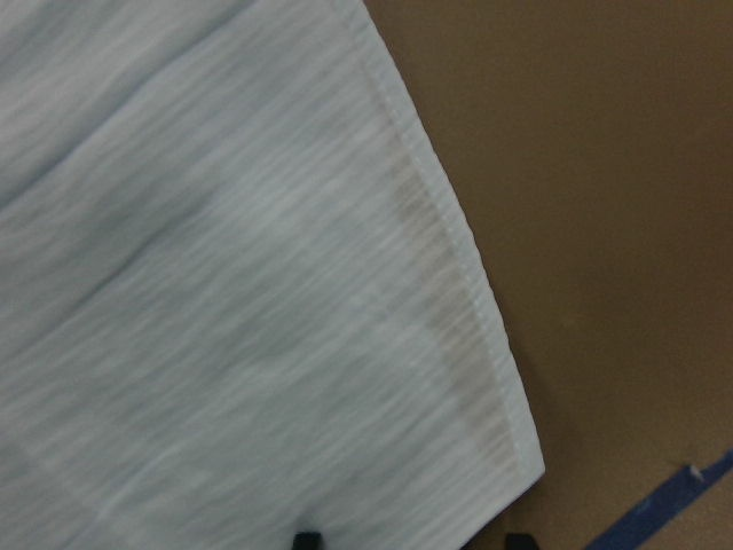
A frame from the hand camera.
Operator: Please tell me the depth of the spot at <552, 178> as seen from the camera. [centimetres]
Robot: approx. 16 centimetres
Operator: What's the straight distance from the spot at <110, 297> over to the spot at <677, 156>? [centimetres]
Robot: approx. 17 centimetres
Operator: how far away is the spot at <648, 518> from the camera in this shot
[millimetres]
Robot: approx. 153 millimetres
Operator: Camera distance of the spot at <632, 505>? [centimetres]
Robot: approx. 15 centimetres
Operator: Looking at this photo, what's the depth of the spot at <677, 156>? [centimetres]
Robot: approx. 16 centimetres
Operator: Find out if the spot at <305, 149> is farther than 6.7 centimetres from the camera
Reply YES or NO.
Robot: YES
